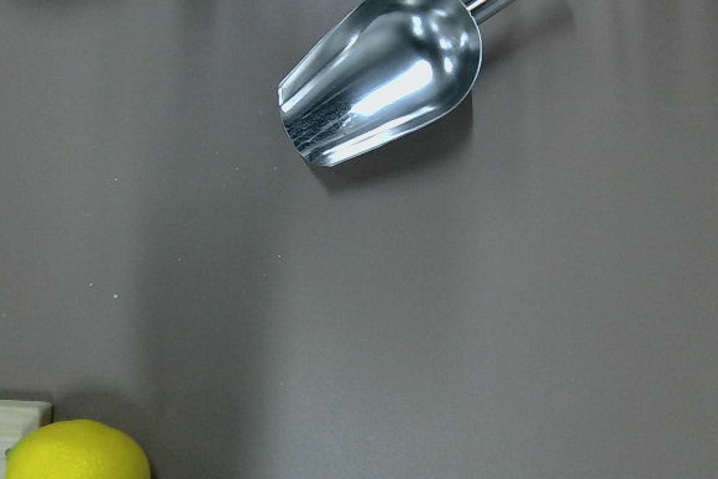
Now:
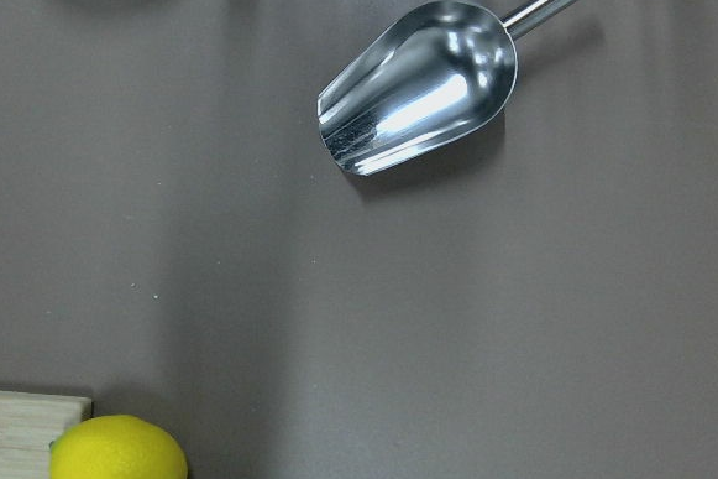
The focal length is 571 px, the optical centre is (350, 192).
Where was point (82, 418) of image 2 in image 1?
[40, 424]
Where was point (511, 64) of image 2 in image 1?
[476, 49]
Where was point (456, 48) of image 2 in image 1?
[420, 33]
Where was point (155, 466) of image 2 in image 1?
[115, 472]
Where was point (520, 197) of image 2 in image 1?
[489, 185]
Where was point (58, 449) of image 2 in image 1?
[14, 457]
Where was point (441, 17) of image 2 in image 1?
[404, 1]
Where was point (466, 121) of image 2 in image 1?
[432, 108]
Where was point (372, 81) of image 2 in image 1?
[335, 67]
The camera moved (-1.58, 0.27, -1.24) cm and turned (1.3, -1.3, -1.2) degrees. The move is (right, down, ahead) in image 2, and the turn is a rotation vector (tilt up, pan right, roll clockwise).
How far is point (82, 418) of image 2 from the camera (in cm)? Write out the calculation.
Match in image 1: (40, 424)
Lens distortion: small
With the camera's turn undone = (40, 424) rotated by (-1.3, 1.3, 1.2) degrees = (49, 430)
Disparity in x = 49 - 82 = -33 px
Pixels from centre = 49 - 350 = -301 px
Depth = (focal length × move right - pixels from centre × move ahead) / disparity = (571 × (-1.58) - (-301) × (-1.24)) / (-33) = (-902.18 - 373.24) / (-33) = -1275.42 / (-33) = 38.6 cm
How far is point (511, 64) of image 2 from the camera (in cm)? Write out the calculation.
Match in image 1: (476, 49)
Lens distortion: small
With the camera's turn undone = (476, 49) rotated by (-1.3, 1.3, 1.2) degrees = (492, 65)
Disparity in x = 492 - 511 = -19 px
Pixels from centre = 492 - 350 = 142 px
Depth = (focal length × move right - pixels from centre × move ahead) / disparity = (571 × (-1.58) - 142 × (-1.24)) / (-19) = (-902.18 - (-176.08)) / (-19) = -726.1 / (-19) = 38.2 cm
